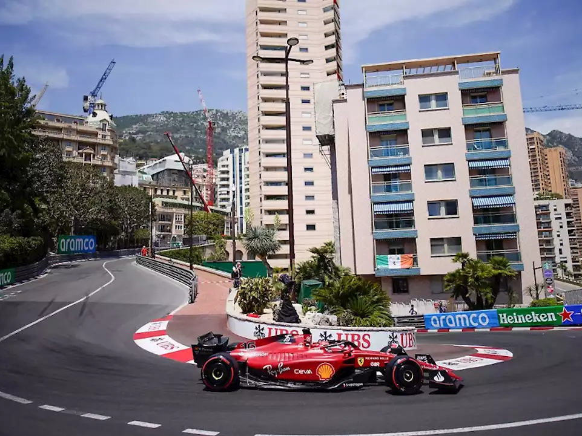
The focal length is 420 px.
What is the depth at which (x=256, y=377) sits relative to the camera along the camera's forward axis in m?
9.92

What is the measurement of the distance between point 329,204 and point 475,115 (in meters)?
39.7

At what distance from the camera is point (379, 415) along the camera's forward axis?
25.4ft

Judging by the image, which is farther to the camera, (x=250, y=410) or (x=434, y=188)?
(x=434, y=188)

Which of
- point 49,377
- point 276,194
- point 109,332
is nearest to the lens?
point 49,377

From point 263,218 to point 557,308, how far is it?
192 ft

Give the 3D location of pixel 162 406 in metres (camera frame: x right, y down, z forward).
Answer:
(-2.54, 3.74, 8.46)

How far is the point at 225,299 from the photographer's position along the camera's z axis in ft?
89.9

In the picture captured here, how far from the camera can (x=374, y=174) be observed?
40212mm

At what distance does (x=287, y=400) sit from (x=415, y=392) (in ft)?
9.04

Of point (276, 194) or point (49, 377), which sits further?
point (276, 194)

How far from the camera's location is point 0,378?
10.5 metres

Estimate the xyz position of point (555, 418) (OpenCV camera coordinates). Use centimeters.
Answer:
(454, 345, 720)

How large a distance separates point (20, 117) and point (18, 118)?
12.0 feet

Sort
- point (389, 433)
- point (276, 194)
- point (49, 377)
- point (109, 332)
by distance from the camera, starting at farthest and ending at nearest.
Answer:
1. point (276, 194)
2. point (109, 332)
3. point (49, 377)
4. point (389, 433)

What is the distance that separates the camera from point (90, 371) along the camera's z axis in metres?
11.5

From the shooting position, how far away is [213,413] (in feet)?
26.4

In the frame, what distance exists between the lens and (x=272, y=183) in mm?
79966

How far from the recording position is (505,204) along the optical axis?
36944 millimetres

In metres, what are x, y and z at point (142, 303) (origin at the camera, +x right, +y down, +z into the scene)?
(-8.98, 5.18, 25.95)

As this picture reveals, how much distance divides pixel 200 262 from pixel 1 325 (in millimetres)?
38431

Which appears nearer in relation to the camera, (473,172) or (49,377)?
(49,377)

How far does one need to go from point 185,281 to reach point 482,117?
99.3 feet
